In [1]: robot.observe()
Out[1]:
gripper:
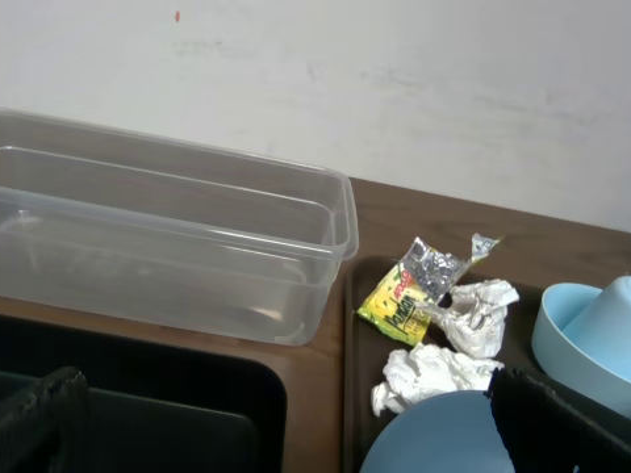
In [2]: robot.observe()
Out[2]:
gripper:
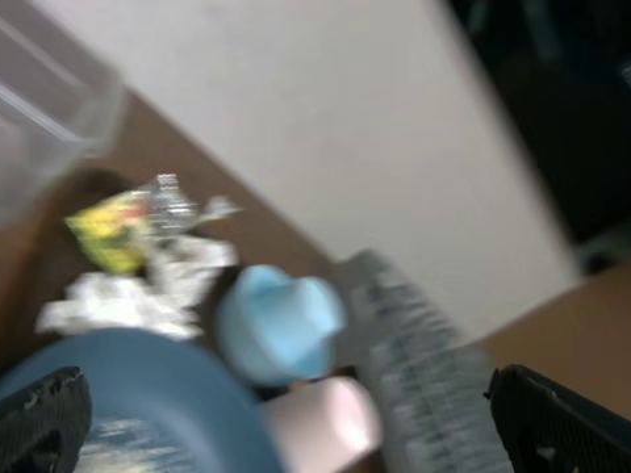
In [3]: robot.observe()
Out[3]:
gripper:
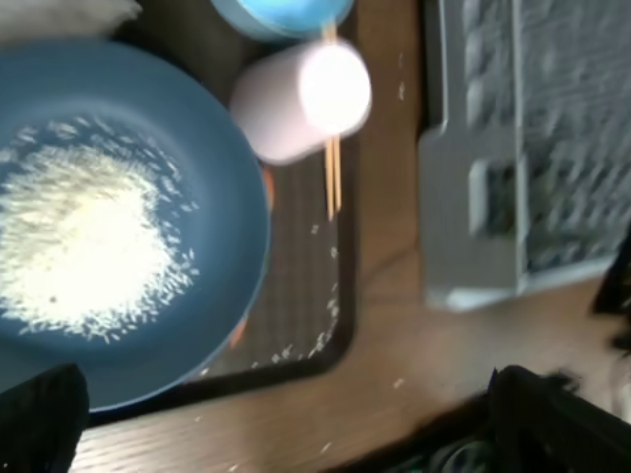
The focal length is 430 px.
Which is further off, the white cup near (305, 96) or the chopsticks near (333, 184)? chopsticks
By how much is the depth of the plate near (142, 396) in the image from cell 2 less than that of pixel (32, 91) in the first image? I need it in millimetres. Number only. 300
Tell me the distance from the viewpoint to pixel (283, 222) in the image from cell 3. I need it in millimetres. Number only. 339
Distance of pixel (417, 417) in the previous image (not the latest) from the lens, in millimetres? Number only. 469
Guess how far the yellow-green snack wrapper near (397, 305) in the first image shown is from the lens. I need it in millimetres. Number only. 386
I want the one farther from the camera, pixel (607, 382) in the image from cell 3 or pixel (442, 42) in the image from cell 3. pixel (607, 382) in the image from cell 3
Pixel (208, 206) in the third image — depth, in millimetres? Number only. 295
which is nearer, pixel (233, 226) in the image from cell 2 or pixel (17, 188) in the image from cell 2 pixel (17, 188) in the image from cell 2
